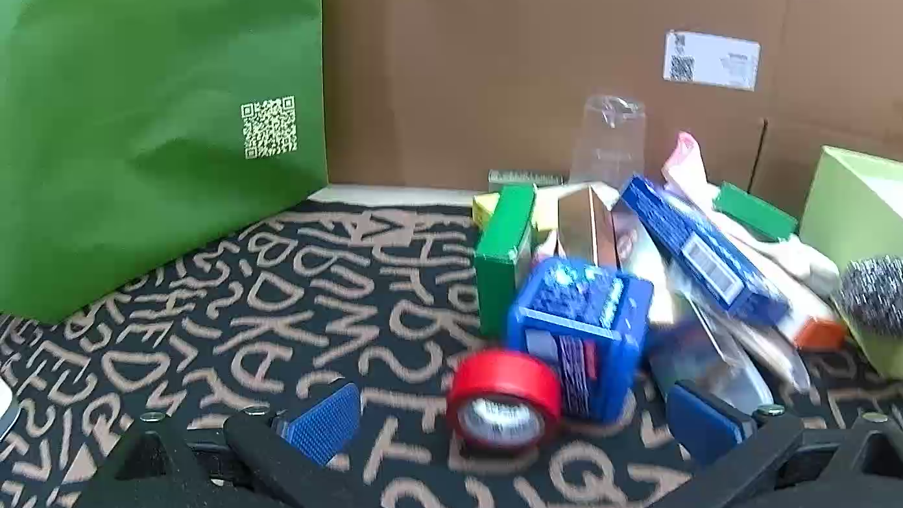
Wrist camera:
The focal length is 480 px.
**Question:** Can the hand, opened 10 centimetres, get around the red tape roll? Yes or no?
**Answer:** yes

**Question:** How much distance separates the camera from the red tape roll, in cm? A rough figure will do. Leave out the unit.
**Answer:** 18

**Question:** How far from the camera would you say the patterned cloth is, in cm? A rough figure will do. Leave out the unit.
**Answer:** 28

